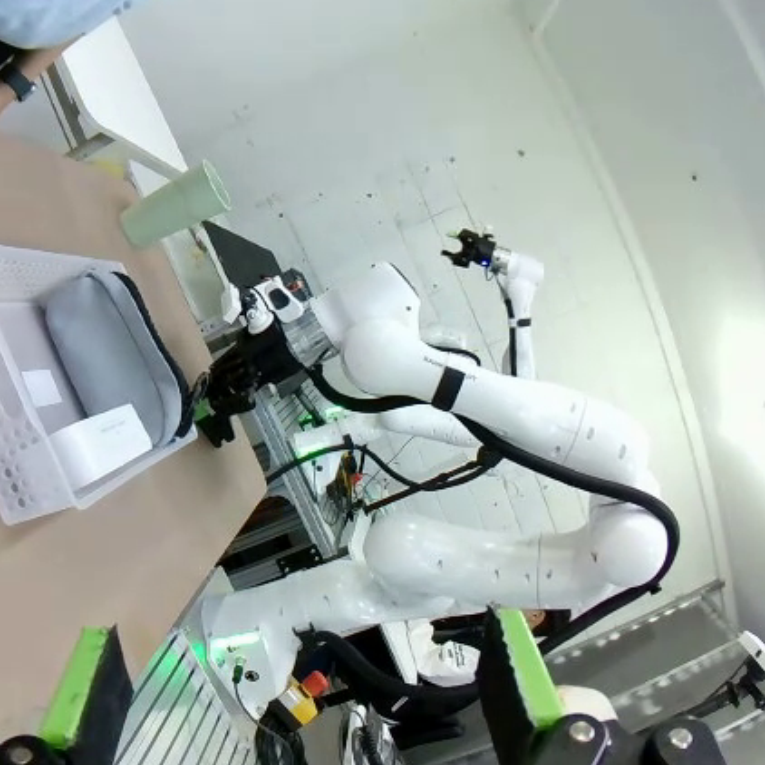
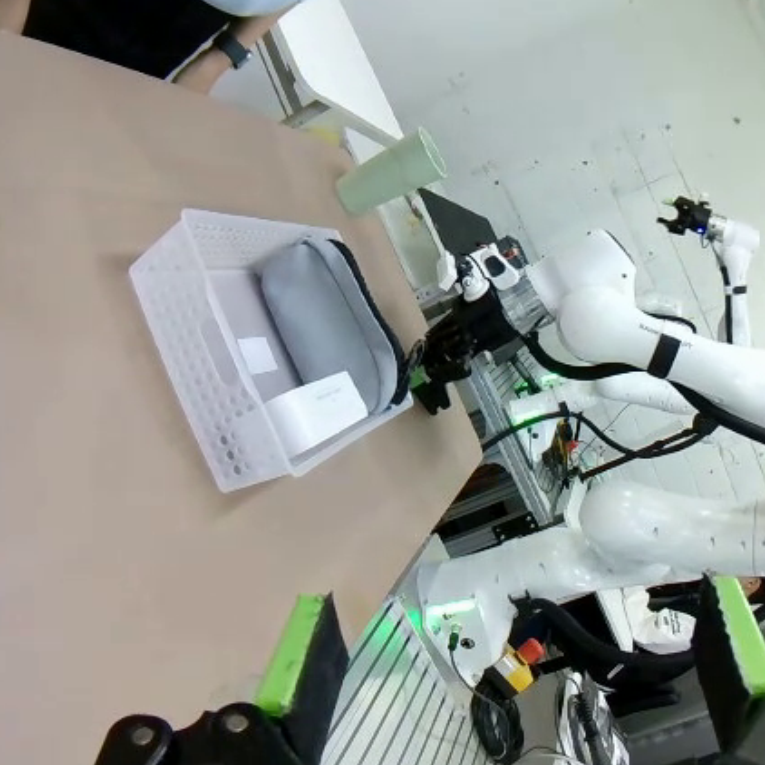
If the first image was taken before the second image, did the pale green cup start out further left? yes
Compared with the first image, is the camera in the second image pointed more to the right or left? left
